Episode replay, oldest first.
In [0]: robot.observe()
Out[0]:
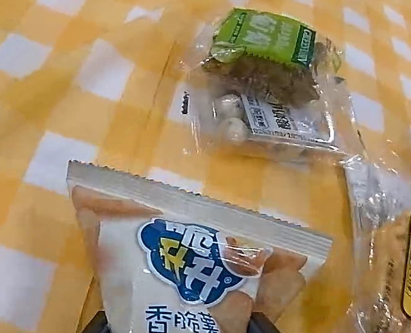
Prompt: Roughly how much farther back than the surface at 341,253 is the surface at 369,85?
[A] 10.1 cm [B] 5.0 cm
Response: A

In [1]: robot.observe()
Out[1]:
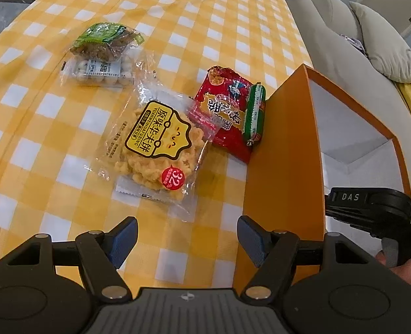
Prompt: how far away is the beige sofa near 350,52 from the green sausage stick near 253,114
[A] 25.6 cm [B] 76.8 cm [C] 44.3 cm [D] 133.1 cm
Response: B

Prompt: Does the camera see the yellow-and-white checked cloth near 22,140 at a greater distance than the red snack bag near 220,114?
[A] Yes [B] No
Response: B

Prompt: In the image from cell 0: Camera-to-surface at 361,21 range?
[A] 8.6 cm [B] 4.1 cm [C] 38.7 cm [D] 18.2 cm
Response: C

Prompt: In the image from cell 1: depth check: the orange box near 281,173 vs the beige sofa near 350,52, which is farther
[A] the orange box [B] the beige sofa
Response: B

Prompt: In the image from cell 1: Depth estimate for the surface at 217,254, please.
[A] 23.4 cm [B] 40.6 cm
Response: A

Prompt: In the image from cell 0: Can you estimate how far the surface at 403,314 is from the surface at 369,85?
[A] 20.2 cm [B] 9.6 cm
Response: A

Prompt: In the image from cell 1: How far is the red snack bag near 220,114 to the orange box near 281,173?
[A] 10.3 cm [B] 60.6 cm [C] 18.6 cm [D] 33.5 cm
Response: A

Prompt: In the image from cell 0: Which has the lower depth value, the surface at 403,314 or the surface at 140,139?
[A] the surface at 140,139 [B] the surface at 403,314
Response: B

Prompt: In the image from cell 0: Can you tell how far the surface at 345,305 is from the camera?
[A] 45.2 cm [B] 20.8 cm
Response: B

